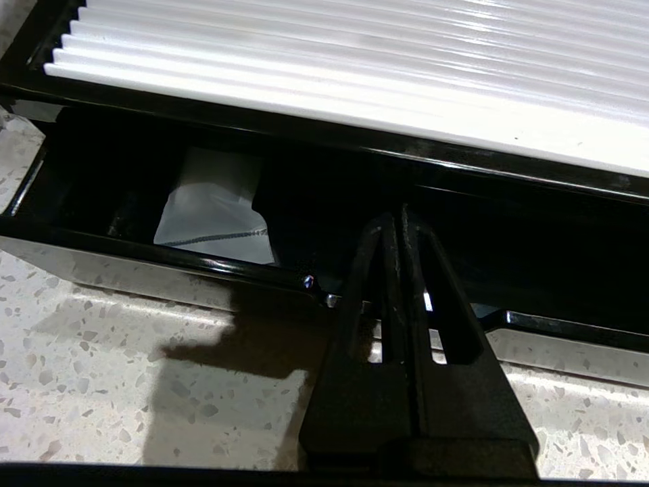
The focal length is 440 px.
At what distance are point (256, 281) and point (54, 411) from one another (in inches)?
3.48

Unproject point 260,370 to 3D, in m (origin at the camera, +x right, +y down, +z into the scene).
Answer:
(-0.020, 0.040, 0.141)

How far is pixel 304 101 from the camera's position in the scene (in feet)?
0.35

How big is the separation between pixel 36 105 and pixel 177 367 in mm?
82

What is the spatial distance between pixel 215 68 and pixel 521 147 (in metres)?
0.07

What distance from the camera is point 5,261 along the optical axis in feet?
0.52

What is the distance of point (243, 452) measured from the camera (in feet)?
0.44

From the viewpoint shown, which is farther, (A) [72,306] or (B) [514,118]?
(A) [72,306]

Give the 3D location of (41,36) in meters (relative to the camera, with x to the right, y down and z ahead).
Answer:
(-0.066, -0.049, 0.111)

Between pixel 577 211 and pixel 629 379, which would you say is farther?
pixel 629 379

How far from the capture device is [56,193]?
0.408 feet

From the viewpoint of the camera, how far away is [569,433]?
13.3 cm

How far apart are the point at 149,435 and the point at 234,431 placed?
2.5 centimetres

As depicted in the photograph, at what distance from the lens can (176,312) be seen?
149 millimetres

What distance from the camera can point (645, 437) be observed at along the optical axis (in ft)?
0.43

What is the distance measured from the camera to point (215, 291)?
11.4cm

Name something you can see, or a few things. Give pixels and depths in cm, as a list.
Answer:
- whitish packet (213, 206): 12.2 cm
